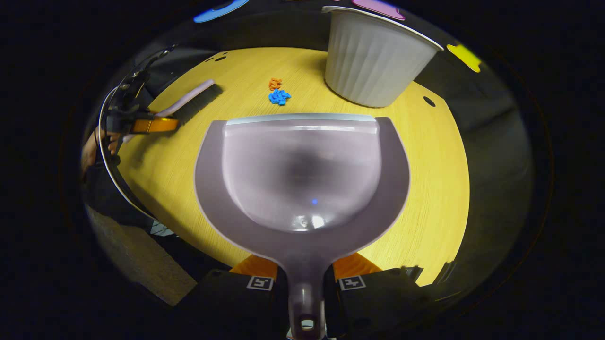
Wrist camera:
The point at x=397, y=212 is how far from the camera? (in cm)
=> 10.2 centimeters
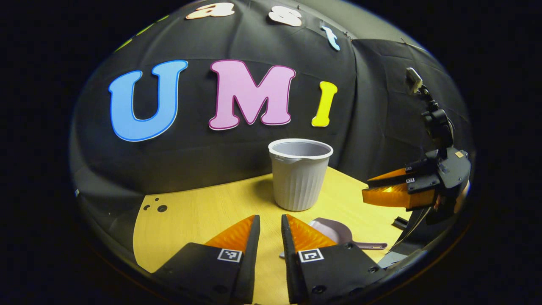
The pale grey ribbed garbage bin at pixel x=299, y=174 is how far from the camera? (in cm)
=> 41.2 centimeters
